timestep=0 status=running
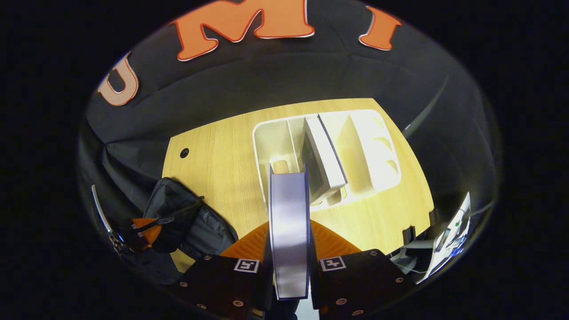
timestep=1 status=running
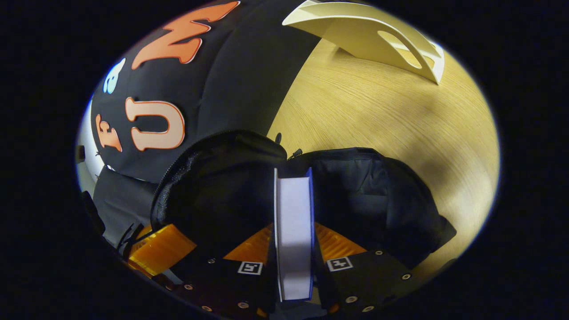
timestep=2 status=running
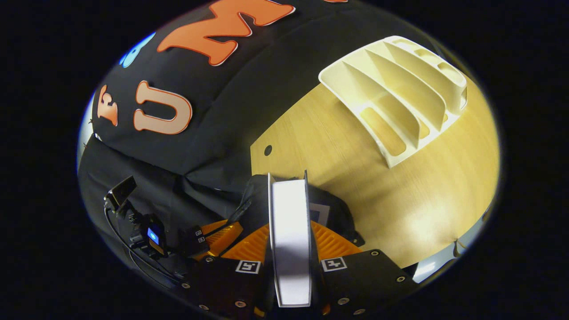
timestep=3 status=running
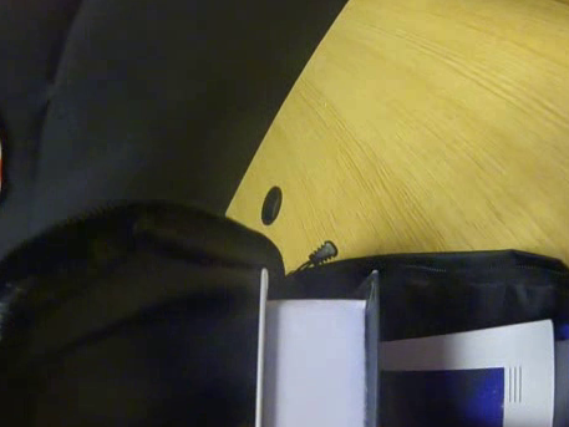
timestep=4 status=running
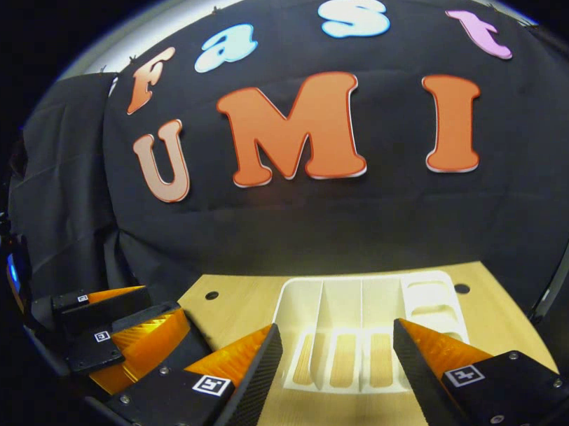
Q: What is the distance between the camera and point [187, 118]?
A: I'd say 0.554 m.
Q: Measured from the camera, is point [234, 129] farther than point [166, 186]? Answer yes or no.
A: No.
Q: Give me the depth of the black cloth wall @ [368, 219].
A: Maybe 0.542 m.
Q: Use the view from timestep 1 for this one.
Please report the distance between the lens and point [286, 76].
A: It's roughly 0.450 m from the lens.
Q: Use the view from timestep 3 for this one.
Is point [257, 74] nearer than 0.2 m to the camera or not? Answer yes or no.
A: No.
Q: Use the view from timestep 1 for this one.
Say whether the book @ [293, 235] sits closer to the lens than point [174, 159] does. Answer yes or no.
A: Yes.
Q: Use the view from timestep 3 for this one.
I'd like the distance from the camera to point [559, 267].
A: I'd say 0.165 m.
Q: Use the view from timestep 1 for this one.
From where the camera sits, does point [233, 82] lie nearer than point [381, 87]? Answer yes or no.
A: No.
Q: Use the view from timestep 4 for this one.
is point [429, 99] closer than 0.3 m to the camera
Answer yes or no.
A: No.
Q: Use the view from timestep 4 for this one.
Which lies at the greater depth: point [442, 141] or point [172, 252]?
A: It's point [172, 252].
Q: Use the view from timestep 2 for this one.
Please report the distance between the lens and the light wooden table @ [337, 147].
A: Looks like 0.375 m.
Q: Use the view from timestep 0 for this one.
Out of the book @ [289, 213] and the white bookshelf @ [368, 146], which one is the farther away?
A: the white bookshelf
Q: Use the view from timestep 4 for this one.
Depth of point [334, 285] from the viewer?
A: Maybe 0.407 m.
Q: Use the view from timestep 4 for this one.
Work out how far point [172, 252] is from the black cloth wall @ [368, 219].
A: ~0.735 m
